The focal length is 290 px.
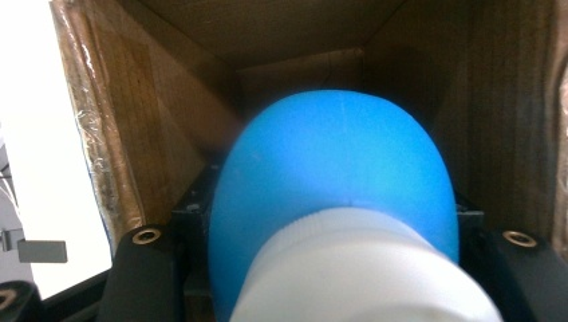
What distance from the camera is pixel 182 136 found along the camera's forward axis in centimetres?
9.9

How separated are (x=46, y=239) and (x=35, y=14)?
7.47 inches

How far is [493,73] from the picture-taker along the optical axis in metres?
0.073

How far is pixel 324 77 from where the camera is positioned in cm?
20.8

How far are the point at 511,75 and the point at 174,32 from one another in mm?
99

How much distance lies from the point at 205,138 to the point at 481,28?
0.322 feet

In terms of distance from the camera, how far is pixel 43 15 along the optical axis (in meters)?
0.228

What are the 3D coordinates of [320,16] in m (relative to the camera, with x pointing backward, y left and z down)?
(-0.122, -0.016, -0.061)

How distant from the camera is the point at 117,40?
0.219 ft

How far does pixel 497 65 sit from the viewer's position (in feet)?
0.234

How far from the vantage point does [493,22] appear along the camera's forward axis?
0.071 metres

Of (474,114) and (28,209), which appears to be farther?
(28,209)

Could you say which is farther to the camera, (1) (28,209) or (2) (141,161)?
(1) (28,209)

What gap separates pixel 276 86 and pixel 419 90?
116 millimetres

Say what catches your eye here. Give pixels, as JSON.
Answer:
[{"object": "blue bottle", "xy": [335, 168]}, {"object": "white cap", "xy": [362, 275]}]

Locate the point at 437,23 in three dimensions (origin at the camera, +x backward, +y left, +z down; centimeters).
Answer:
(-9.6, -5.2, -4.6)

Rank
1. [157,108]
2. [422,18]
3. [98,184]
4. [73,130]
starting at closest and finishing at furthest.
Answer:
[98,184] < [157,108] < [422,18] < [73,130]

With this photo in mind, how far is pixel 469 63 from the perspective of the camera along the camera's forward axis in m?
0.082
